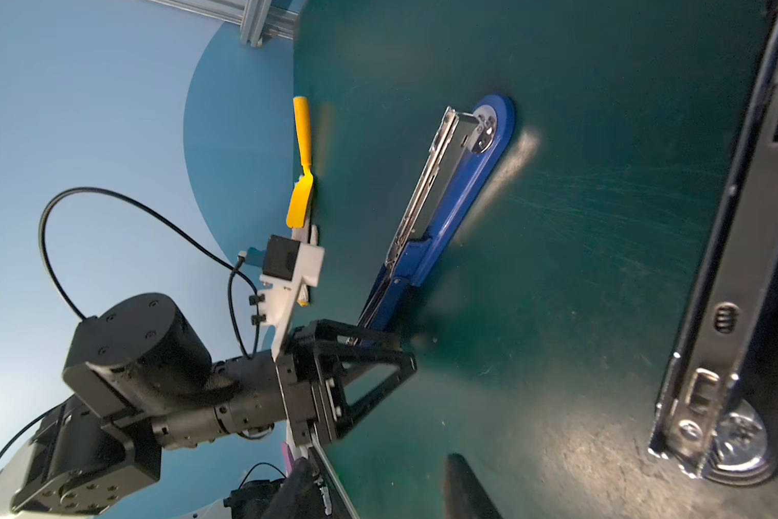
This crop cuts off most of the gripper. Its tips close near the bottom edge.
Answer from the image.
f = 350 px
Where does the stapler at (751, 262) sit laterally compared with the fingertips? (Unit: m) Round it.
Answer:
right 0.12
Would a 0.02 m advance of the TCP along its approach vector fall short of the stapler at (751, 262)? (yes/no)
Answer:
yes
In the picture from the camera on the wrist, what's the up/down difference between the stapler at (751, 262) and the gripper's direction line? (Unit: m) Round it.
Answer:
up 0.04
